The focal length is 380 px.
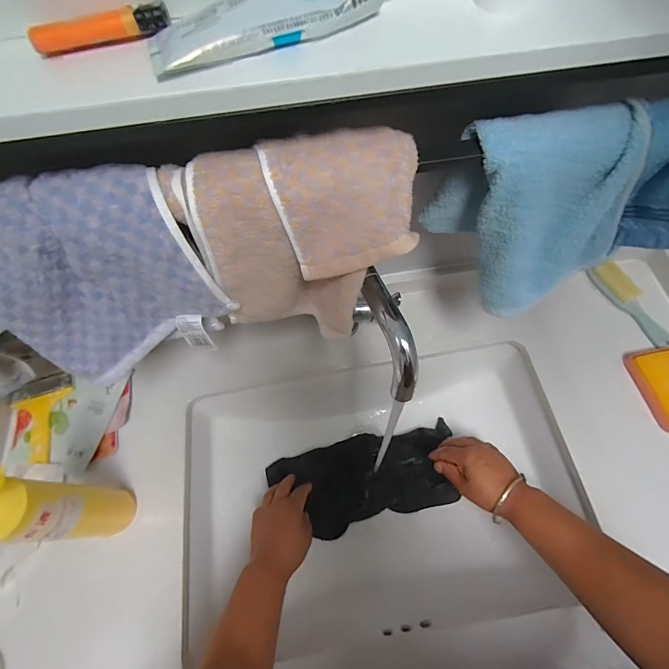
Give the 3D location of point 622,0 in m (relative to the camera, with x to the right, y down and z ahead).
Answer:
(0.203, -0.236, 0.265)

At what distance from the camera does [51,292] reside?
30.0 centimetres

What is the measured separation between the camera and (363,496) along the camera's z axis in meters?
0.623

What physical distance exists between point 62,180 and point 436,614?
0.654 metres

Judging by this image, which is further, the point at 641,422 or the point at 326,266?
the point at 641,422

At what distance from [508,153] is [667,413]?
17.84 inches

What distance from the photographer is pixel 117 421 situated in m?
0.537

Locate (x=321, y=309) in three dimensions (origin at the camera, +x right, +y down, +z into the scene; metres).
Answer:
(-0.013, -0.025, 0.382)

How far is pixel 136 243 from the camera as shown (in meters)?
0.284

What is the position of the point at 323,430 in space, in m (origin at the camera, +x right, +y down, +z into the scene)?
(-0.019, 0.173, 0.676)

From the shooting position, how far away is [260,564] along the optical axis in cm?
40.7

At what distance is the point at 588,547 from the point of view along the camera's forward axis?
0.365m

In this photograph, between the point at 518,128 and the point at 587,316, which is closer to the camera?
the point at 518,128

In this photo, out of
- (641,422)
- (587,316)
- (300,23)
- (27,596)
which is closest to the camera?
(300,23)

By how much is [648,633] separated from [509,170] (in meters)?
0.388

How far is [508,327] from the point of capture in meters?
0.581

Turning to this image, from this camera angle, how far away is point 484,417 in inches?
25.20

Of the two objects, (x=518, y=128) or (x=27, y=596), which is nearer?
(x=518, y=128)

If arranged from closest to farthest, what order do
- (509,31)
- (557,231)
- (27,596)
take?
(509,31)
(557,231)
(27,596)

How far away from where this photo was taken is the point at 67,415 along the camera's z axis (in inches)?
21.39

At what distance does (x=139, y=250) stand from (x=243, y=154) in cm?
10.7

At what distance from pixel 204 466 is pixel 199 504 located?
0.172 feet

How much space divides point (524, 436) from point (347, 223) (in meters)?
0.485
